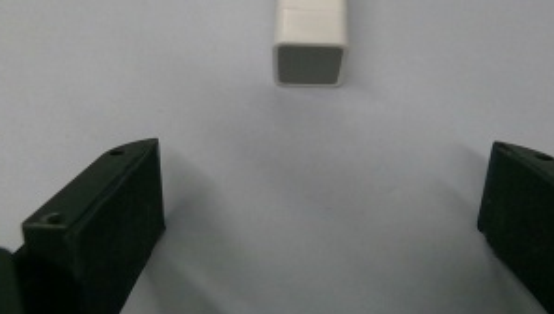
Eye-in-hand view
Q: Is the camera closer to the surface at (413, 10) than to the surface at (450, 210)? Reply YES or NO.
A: NO.
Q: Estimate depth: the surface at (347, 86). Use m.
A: 0.12
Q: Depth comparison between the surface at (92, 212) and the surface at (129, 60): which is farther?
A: surface at (129, 60)
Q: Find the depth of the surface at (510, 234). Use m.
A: 0.08
